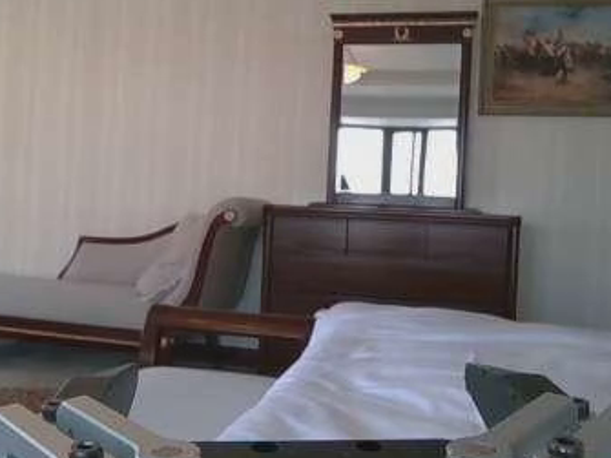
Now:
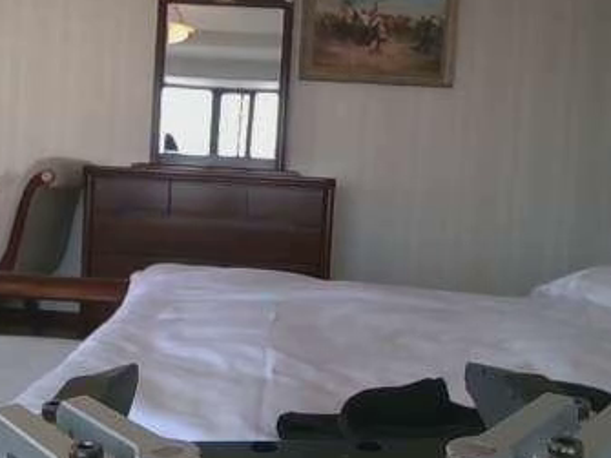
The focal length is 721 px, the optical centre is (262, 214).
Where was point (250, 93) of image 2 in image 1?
[428, 131]
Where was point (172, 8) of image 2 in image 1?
[346, 49]
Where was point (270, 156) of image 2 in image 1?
[450, 193]
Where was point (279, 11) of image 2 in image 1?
[457, 47]
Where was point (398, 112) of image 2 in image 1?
[588, 144]
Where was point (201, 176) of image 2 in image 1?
[378, 214]
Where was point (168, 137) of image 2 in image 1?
[344, 177]
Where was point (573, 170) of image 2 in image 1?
out of view
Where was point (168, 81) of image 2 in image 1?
[344, 121]
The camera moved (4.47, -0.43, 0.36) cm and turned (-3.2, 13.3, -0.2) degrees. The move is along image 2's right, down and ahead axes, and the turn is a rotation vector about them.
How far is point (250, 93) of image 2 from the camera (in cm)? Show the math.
Match in image 1: (428, 131)
Lens distortion: small
Corrected for the turn = (428, 131) rotated by (3.2, -13.3, 0.2) degrees = (259, 93)
Parallax in x = 259 − 250 = 9 px, too small to triangulate
Depth ≈ 370.3 cm
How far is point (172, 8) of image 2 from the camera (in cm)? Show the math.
Match in image 1: (346, 49)
Lens distortion: small
Corrected for the turn = (346, 49) rotated by (3.2, -13.3, 0.2) degrees = (178, 6)
Parallax in x = 178 − 172 = 6 px, too small to triangulate
Depth ≈ 367.6 cm
